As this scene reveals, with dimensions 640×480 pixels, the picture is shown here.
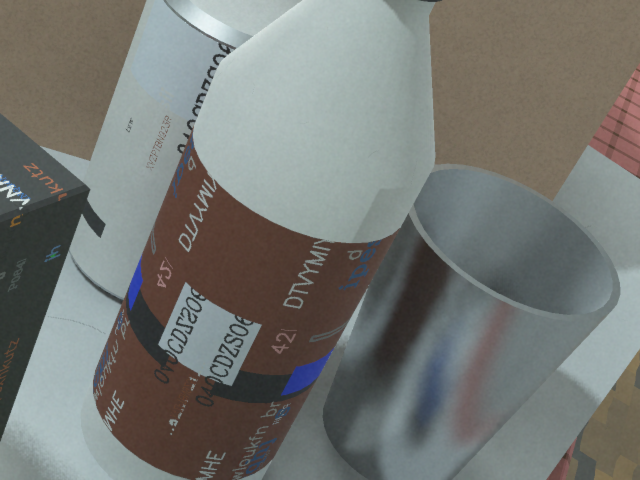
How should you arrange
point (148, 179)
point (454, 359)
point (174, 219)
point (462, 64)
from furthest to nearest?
1. point (462, 64)
2. point (148, 179)
3. point (454, 359)
4. point (174, 219)

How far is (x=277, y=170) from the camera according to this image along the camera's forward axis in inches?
12.11

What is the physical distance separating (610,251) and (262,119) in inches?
14.70

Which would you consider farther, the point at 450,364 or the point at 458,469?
the point at 458,469

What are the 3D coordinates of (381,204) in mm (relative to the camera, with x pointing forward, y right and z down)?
(317, 16, -10)

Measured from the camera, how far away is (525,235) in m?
0.43

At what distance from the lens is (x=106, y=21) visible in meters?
0.47

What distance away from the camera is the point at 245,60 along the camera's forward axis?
31.8cm

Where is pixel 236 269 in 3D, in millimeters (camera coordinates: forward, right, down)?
(326, -23, 8)

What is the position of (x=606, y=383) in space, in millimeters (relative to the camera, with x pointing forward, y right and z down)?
(535, 130, 65)

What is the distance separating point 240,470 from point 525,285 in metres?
0.13

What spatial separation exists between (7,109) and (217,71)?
19.7 centimetres

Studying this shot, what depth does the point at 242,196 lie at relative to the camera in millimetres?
315

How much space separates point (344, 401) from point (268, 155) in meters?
0.14

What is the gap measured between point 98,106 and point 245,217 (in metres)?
0.20

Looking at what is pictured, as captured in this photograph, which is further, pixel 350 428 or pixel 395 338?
pixel 350 428

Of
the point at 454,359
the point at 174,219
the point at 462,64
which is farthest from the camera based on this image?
the point at 462,64

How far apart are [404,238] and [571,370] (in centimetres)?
18.2

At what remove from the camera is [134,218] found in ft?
1.39

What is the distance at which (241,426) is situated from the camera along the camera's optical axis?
1.180 ft

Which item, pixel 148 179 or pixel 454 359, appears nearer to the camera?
pixel 454 359

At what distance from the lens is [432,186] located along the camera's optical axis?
0.41 m

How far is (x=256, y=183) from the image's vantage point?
312 millimetres
